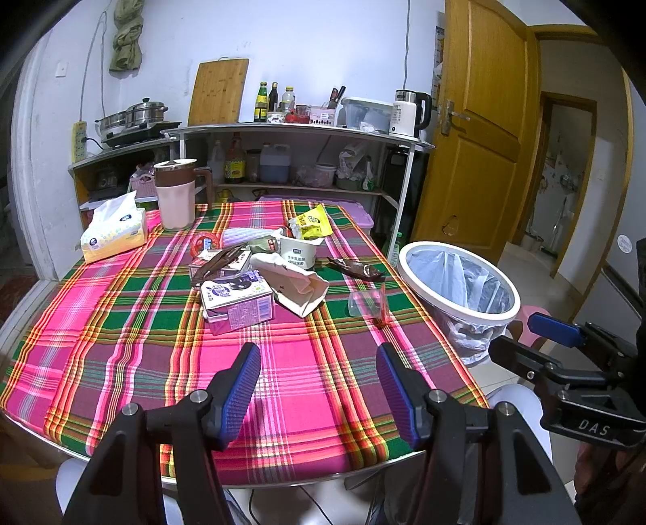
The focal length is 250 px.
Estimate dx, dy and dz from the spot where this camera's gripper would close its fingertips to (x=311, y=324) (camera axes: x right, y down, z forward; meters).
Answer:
(-0.010, 0.011, 0.137)

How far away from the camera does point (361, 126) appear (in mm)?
1015

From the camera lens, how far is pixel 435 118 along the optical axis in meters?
0.94

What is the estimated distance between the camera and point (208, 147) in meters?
1.14

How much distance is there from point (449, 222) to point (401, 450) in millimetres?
1318

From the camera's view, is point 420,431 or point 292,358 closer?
point 420,431

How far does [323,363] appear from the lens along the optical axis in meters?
0.23

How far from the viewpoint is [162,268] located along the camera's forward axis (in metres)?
0.32

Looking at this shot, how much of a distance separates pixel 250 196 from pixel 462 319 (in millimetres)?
1329

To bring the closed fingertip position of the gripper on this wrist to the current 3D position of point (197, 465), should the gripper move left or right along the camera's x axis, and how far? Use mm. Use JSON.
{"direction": "left", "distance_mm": 31}

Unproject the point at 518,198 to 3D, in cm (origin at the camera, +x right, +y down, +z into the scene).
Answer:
(132.2, -55.7, 119.1)

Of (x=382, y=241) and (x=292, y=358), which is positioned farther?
(x=382, y=241)

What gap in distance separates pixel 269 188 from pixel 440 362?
4.240ft

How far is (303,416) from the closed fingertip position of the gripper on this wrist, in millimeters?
87

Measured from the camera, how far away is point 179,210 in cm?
41.4

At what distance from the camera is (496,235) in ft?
4.35

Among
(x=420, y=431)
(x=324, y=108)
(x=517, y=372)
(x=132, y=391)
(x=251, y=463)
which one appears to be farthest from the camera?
(x=324, y=108)

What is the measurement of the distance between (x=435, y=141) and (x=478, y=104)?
372mm

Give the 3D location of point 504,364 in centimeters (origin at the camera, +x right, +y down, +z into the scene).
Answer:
(11.5, 5.2, 11.8)

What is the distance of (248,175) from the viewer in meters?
1.25

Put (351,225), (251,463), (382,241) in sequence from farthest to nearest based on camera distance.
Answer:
1. (382,241)
2. (351,225)
3. (251,463)

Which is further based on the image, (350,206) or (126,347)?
(350,206)

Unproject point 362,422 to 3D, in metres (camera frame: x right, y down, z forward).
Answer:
(0.034, 0.113, 0.177)

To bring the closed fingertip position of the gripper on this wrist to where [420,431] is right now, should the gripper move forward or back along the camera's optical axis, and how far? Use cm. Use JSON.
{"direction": "back", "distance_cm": 6.8}

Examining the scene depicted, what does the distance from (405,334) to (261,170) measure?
4.010 feet

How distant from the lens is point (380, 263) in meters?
0.40

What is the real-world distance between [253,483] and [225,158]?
1.38 metres
